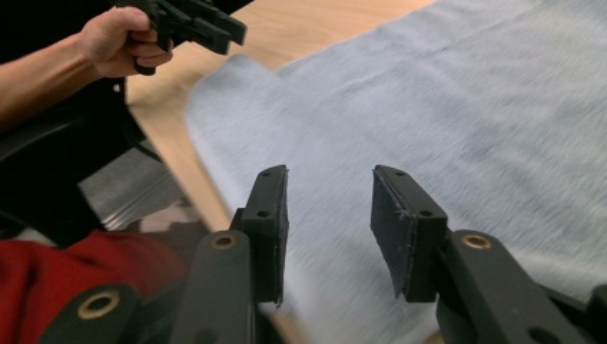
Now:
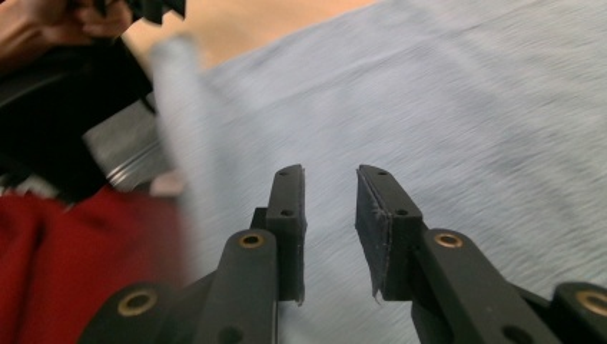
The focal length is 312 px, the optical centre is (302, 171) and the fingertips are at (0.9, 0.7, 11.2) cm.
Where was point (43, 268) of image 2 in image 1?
[36, 306]
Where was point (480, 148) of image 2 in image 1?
[455, 142]
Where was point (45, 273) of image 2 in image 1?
[37, 310]
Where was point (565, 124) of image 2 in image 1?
[522, 118]
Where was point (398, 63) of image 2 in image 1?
[382, 81]
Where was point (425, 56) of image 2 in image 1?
[405, 73]
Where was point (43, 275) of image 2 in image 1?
[36, 313]
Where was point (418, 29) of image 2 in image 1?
[398, 52]
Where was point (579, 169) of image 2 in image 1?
[533, 154]
